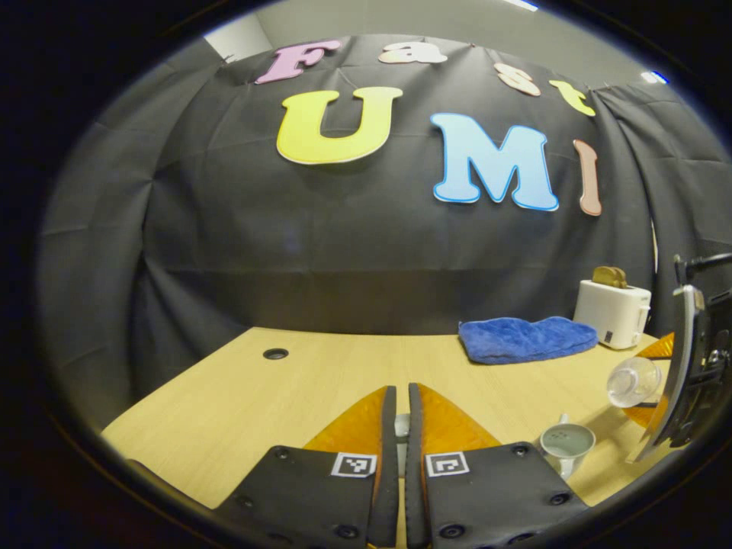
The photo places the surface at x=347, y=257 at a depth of 0.57 m.
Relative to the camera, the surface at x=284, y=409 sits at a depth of 0.28 m.
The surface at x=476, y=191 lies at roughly 0.53 m from the camera.
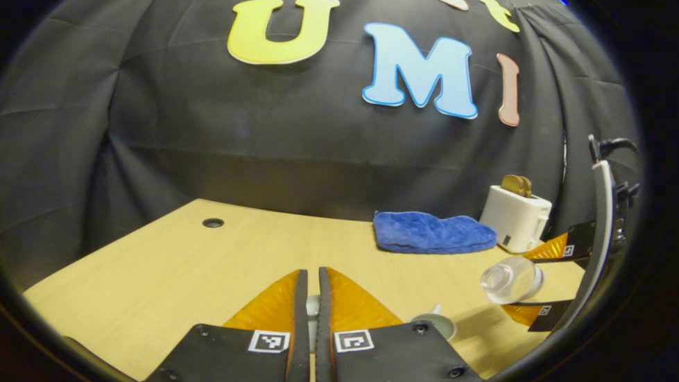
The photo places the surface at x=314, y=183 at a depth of 0.61 m.
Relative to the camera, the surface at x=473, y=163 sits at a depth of 0.62 m.
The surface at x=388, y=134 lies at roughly 0.58 m from the camera.
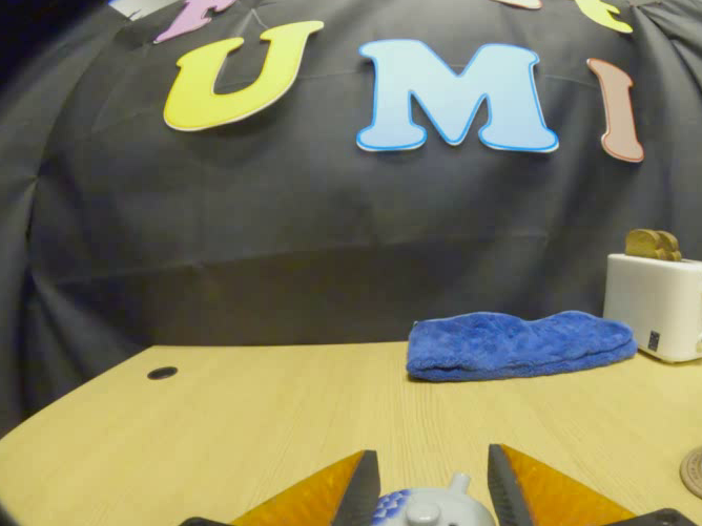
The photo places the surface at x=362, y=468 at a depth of 0.11 m.
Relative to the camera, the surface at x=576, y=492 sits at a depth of 0.06 m.
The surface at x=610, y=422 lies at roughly 0.22 m from the camera.
